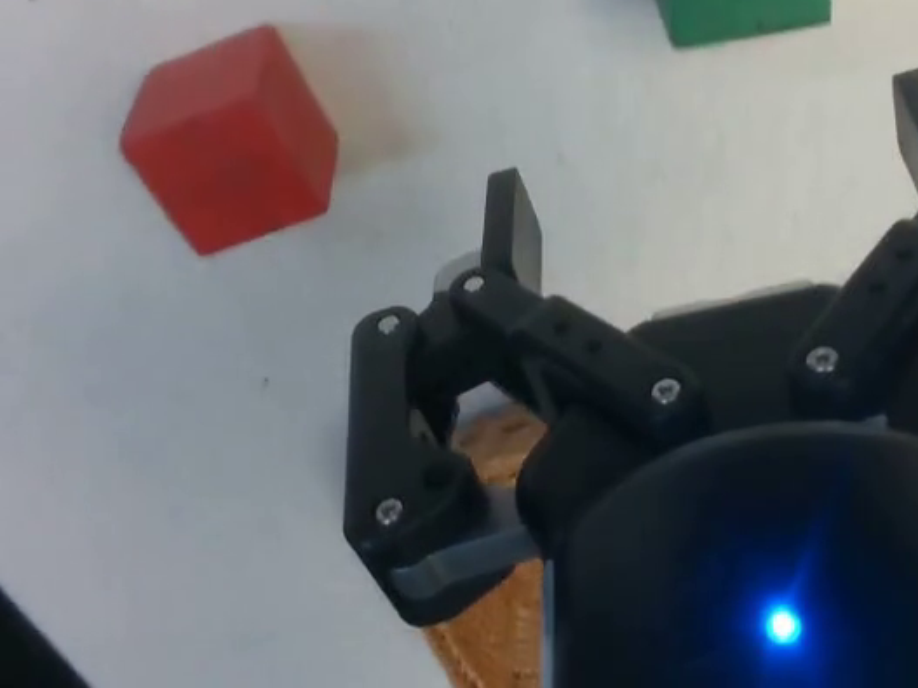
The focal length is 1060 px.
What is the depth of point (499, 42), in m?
0.375
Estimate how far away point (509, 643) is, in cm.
54.4
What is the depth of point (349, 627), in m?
0.586
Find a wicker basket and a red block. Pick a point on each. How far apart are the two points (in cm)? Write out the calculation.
Wicker basket: pixel (490, 645), depth ~ 52.9 cm
Red block: pixel (230, 140), depth ~ 33.2 cm
Gap across the image ~ 23.4 cm
Depth gap = 52.9 - 33.2 = 19.7 cm
Distance = sqrt(gap across the image**2 + depth gap**2) = sqrt(23.4**2 + 19.7**2) = 30.6 cm
